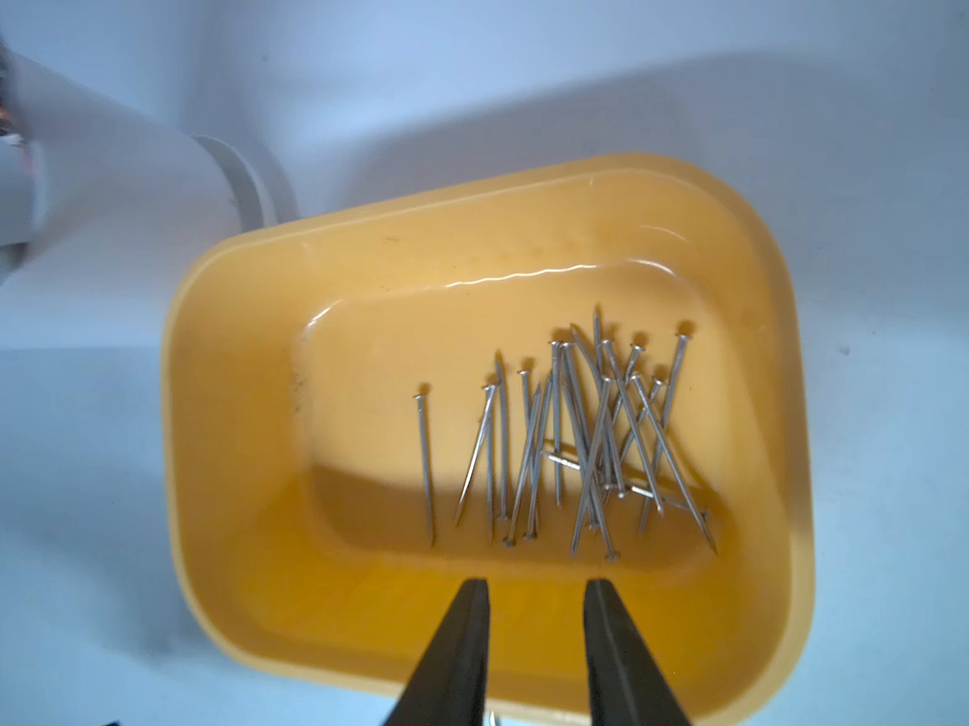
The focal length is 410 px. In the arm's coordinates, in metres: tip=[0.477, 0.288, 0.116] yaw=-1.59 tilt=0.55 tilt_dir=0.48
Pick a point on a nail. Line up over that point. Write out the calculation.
Nail: pixel (423, 431)
Going straight down, the gripper lands at: (594, 492)
Offset right in the image ≈ -0.087 m
Offset up in the image ≈ 0.020 m
Image right, in the arm's axes = (cos(yaw), sin(yaw)) = (cos(-1.59), sin(-1.59)) = (-0.019, -1.000)
Image up, in the arm's axes = (-sin(yaw), cos(yaw)) = (1.000, -0.019)
Move = offset right * image right + offset up * image up = -0.087 * (-0.019, -1.000) + 0.020 * (1.000, -0.019) = (0.022, 0.087) m
Goal = tip + move = (0.477, 0.288) + (0.022, 0.087) = (0.499, 0.375) m
Distance to move = sqrt(0.022^2 + 0.087^2) = 0.090 m
Already lined up (within 0.02 m)? 0.090 >= 0.02, so no
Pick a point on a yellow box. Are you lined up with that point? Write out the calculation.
Yellow box: pixel (337, 311)
Going straight down, the gripper lands at: (594, 492)
Offset right in the image ≈ -0.141 m
Offset up in the image ≈ 0.078 m
Image right, in the arm's axes = (cos(yaw), sin(yaw)) = (cos(-1.59), sin(-1.59)) = (-0.019, -1.000)
Image up, in the arm's axes = (-sin(yaw), cos(yaw)) = (1.000, -0.019)
Move = offset right * image right + offset up * image up = -0.141 * (-0.019, -1.000) + 0.078 * (1.000, -0.019) = (0.081, 0.140) m
Goal = tip + move = (0.477, 0.288) + (0.081, 0.140) = (0.558, 0.428) m
Distance to move = sqrt(0.081^2 + 0.140^2) = 0.162 m
Lined up (within 0.02 m)? 0.162 >= 0.02, so no
